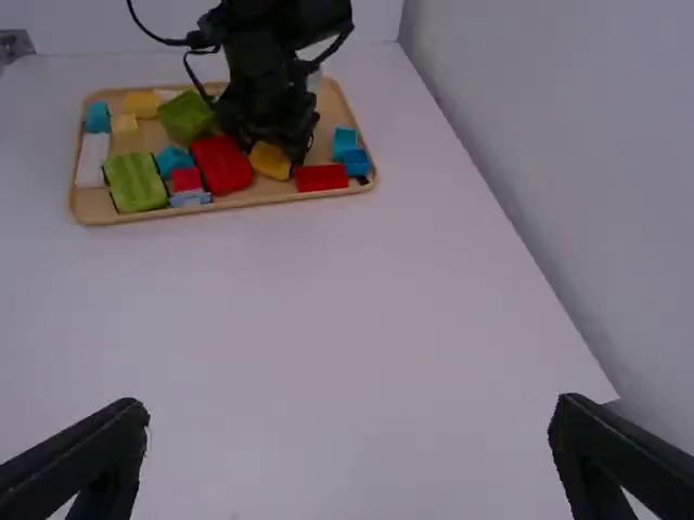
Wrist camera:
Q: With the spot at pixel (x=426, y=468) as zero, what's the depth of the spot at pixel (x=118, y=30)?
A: ~32.0 cm.
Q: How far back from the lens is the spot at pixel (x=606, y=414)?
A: ~7.8 cm.
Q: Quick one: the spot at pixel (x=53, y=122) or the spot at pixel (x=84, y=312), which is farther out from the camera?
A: The spot at pixel (x=53, y=122).
